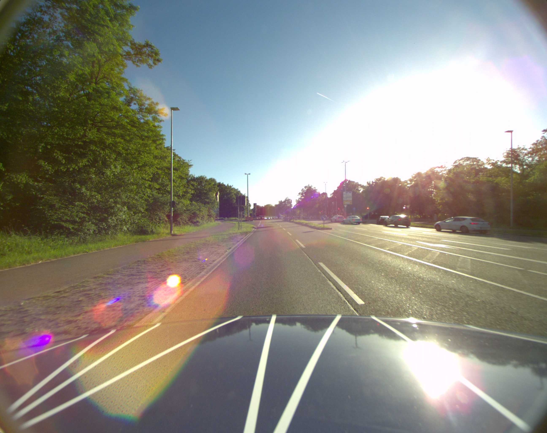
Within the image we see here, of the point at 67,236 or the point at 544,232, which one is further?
the point at 544,232

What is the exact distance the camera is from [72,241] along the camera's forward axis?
350 inches

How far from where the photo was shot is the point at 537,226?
18.3 meters

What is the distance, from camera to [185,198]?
83.8ft

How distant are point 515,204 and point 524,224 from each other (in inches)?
88.7

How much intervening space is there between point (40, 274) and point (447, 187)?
43662 millimetres

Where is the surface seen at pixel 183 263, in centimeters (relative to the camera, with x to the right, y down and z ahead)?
(-344, 170, 723)

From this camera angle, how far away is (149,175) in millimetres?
20151

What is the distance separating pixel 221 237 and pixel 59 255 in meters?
8.56

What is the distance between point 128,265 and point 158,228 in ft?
34.6

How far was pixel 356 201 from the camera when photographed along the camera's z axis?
7970cm

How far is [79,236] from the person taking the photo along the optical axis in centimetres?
880

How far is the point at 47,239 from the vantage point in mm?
7937

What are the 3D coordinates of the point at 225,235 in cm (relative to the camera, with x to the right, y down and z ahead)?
(-411, 143, 1613)

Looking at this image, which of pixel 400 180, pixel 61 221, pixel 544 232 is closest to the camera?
pixel 61 221

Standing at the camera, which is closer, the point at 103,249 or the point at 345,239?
the point at 103,249

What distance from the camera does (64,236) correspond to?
8.39 metres

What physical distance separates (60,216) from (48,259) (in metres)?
2.70

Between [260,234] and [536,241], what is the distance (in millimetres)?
17529

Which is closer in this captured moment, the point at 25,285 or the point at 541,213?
the point at 25,285

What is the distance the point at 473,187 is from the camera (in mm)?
29968

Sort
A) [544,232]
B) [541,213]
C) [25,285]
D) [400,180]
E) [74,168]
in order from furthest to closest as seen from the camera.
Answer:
1. [400,180]
2. [541,213]
3. [544,232]
4. [74,168]
5. [25,285]

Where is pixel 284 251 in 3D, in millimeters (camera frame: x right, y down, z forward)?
(441, 1502, 8892)
